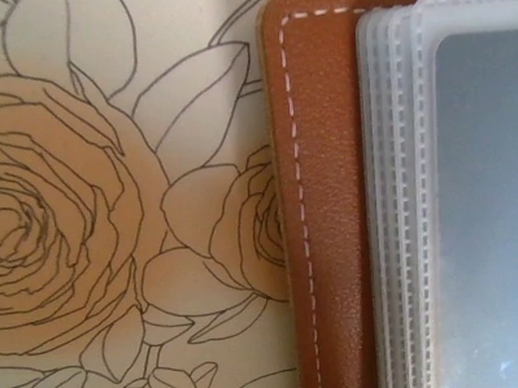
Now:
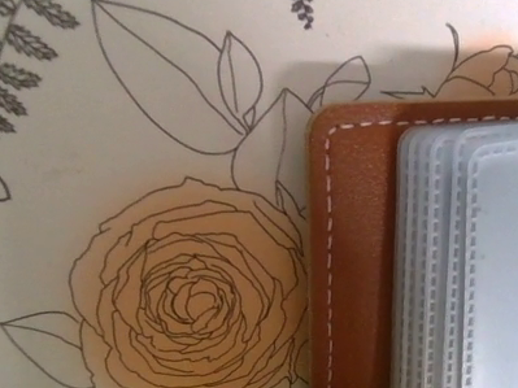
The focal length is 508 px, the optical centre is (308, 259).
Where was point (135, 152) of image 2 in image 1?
out of view
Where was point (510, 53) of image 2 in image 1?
out of view
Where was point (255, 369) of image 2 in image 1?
[91, 299]
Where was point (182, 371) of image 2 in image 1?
out of view
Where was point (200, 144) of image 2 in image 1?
out of view
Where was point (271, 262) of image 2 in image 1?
[85, 166]
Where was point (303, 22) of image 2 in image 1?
out of view
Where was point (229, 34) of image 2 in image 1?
out of view
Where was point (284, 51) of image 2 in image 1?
out of view
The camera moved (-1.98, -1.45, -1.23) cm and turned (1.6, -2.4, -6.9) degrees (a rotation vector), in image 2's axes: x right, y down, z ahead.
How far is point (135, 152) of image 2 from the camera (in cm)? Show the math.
Same point in image 1: out of view, so can't triangulate
Estimated depth ≈ 7.1 cm
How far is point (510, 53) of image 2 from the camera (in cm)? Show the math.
Same point in image 1: out of view, so can't triangulate
Estimated depth ≈ 8.4 cm
